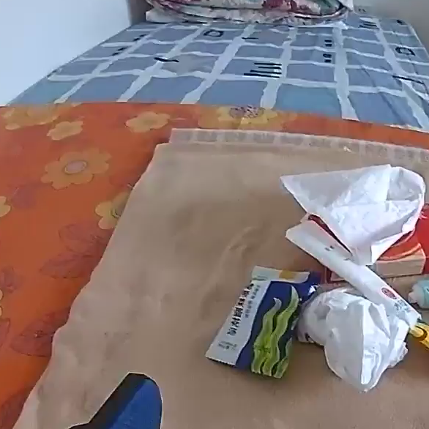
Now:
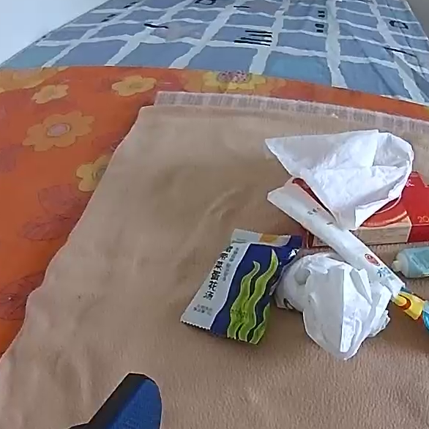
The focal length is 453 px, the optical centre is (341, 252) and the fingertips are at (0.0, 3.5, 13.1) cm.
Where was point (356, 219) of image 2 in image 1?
[372, 254]
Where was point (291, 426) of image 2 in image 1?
out of view
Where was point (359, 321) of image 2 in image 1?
[379, 354]
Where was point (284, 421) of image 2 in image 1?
out of view
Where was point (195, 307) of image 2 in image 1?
[219, 344]
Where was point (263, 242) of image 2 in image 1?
[283, 279]
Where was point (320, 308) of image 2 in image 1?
[341, 342]
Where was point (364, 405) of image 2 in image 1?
out of view
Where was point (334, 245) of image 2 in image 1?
[351, 280]
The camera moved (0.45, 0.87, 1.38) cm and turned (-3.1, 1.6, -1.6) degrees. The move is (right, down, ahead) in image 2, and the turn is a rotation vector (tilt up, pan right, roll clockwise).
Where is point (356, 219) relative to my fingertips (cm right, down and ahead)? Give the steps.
Same point in image 1: (372, 254)
Lens distortion: small
Corrected for the turn = (372, 254) rotated by (3.1, -1.6, 1.6) degrees = (360, 230)
Disparity in y = 230 - 219 = 11 px
Pixels from centre = 230 - 252 = -22 px
Depth = (focal length * move down - pixels from centre * move ahead) / disparity = (453 * 0.87 - (-22) * 1.38) / 11 = (394.11 - (-30.36)) / 11 = 424.47 / 11 = 38.6 cm
Right of the camera = (x - centre x) * depth / focal length = (356 - 341) * 38.6 / 453 = 1.3 cm
Down from the camera = (y - centre y) * depth / focal length = (219 - 252) * 38.6 / 453 = -2.8 cm
From the fingertips = (right, down, depth) - fingertips = (1.3, -2.8, 38.6) - (0.0, 3.5, 13.1) = (1.3, -6.3, 25.5) cm
Would the fingertips close on that exact spot? no
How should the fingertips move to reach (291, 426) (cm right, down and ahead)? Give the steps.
Same point in image 1: out of view, so can't triangulate
Depth by eye: about 28.3 cm
Right of the camera: about -3.3 cm
Down from the camera: about 11.5 cm
From the fingertips = (right, down, depth) - fingertips = (-3.3, 11.5, 28.3) - (0.0, 3.5, 13.1) = (-3.3, 8.0, 15.2) cm
Would the fingertips close on that exact spot? no
